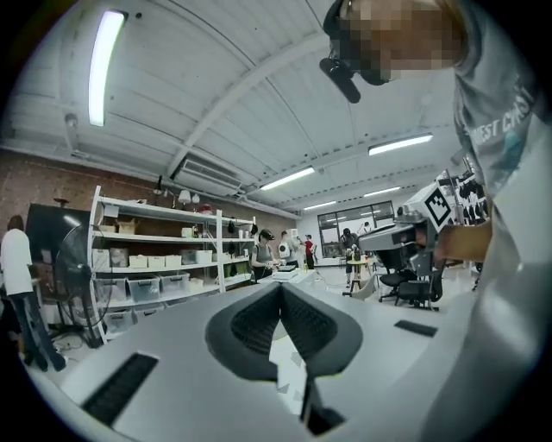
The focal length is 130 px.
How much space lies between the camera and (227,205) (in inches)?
131.90

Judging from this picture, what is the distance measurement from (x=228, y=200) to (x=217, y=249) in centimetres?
150.3

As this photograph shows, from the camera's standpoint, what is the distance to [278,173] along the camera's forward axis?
298.9cm

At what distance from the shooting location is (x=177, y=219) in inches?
84.67

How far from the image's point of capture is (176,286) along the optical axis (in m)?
1.524

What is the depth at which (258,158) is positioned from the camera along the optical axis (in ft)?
7.783

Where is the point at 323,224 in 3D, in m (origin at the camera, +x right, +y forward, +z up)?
(2.181, 6.169, -0.127)

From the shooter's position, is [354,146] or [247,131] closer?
[247,131]

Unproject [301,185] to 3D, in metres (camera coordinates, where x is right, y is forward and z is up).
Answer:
(0.678, 3.719, 1.070)

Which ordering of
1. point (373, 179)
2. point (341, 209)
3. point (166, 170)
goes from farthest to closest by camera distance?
1. point (341, 209)
2. point (373, 179)
3. point (166, 170)

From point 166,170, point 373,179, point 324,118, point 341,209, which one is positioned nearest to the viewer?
point 324,118

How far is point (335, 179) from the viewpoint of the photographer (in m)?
3.473

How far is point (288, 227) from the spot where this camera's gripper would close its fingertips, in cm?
586.0

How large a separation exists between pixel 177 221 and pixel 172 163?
110.1cm

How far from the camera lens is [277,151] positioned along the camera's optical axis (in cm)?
222.3

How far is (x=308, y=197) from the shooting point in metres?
4.574

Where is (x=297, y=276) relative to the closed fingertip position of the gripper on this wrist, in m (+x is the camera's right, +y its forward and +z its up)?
(0.262, 1.672, -0.745)

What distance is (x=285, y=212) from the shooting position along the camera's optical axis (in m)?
5.255

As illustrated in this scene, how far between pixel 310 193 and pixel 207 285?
400.4 centimetres

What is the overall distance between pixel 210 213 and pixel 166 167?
1.390 m

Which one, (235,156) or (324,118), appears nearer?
(324,118)

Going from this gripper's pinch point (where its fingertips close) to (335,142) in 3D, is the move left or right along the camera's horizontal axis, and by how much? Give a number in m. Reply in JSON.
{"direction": "right", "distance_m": 1.033}

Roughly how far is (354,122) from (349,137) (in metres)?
0.360

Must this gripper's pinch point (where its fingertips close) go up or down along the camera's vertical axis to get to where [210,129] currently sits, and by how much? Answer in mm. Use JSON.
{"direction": "up", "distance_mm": 1386}

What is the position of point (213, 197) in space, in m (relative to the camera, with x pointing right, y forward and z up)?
(-1.555, 2.898, 0.580)

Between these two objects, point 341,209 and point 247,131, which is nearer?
point 247,131

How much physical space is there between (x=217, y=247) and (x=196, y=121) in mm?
2046
